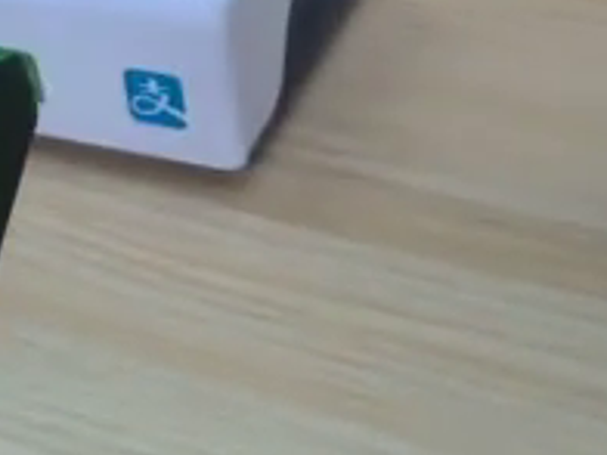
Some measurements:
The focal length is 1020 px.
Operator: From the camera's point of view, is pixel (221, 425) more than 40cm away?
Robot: No
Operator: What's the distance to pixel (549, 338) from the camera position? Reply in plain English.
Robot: The estimated depth of pixel (549, 338) from the camera is 24.2cm.
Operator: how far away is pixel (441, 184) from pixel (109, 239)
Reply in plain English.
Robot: The direct distance between pixel (109, 239) and pixel (441, 184) works out to 9.2cm.
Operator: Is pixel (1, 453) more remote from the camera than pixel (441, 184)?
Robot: No
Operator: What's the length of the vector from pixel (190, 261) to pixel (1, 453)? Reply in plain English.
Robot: The direct distance between pixel (190, 261) and pixel (1, 453) works out to 6.5cm.
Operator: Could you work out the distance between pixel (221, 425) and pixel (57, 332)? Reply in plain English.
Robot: Measured point to point, pixel (221, 425) and pixel (57, 332) are 5.3cm apart.
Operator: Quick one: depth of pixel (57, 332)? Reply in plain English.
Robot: The z-distance from the camera to pixel (57, 332) is 26.3cm.
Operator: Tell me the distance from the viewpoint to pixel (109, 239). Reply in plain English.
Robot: The range from the camera to pixel (109, 239) is 28.1cm.
